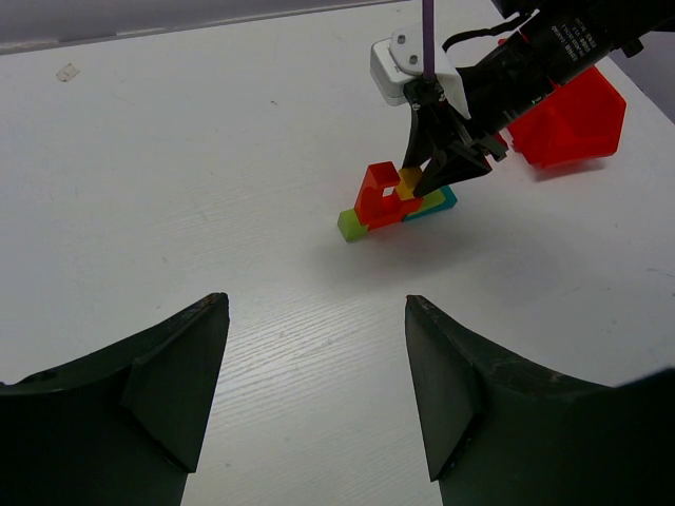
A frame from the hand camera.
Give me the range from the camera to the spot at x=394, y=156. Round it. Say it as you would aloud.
fifty-four centimetres

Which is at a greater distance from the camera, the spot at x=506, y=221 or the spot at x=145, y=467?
the spot at x=506, y=221

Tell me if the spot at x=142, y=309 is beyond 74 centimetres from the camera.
no

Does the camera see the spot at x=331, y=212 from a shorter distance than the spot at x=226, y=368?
no

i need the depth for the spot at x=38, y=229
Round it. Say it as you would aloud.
forty-three centimetres

